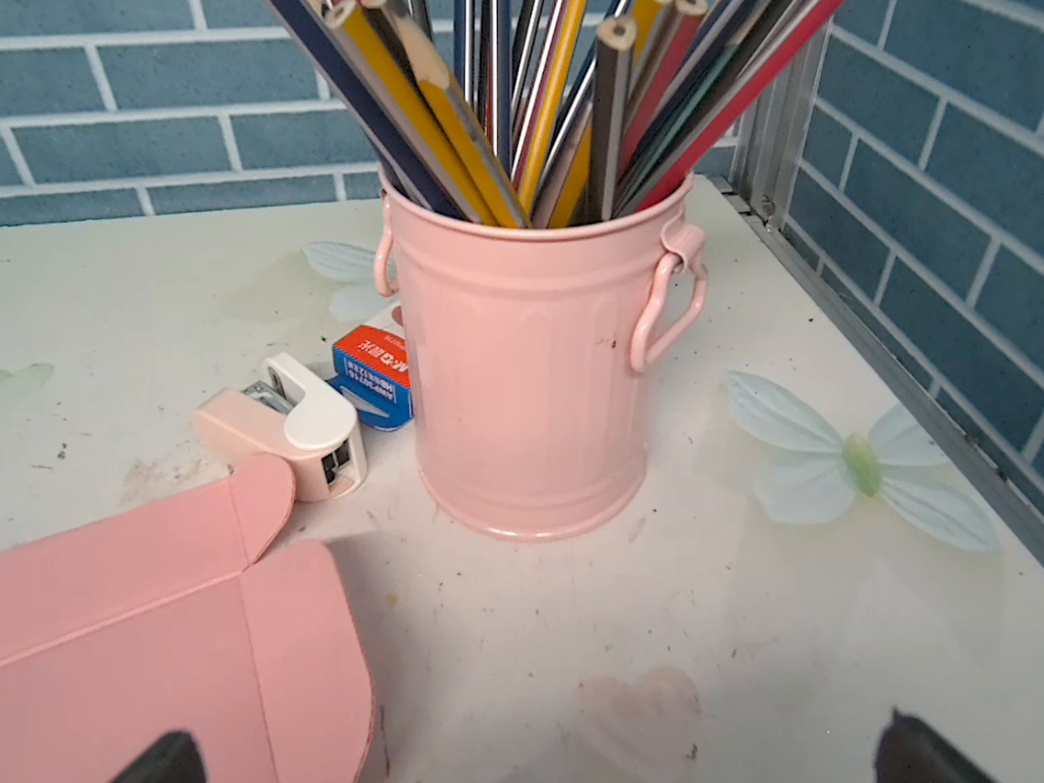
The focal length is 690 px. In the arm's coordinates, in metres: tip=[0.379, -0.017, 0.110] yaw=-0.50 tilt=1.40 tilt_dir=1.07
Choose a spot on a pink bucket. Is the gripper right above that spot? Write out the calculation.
Pink bucket: at (537, 345)
Spot straight below the gripper: below the picture
Offset right in the picture ≈ 0.003 m
Offset up in the picture ≈ 0.115 m
Picture right, in the arm's axes = (cos(yaw), sin(yaw)) = (cos(-0.50), sin(-0.50)) = (0.878, -0.479)
Picture up, in the arm's axes = (-sin(yaw), cos(yaw)) = (0.479, 0.878)
Move = offset right × picture right + offset up × picture up = 0.003 × (0.878, -0.479) + 0.115 × (0.479, 0.878) = (0.058, 0.100) m
Target = tip + move = (0.379, -0.017) + (0.058, 0.100) = (0.437, 0.083) m
Length of the move = √(0.058² + 0.100²) = 0.116 m
Lined up (within 0.02 m)? 0.116 ≥ 0.02, so no
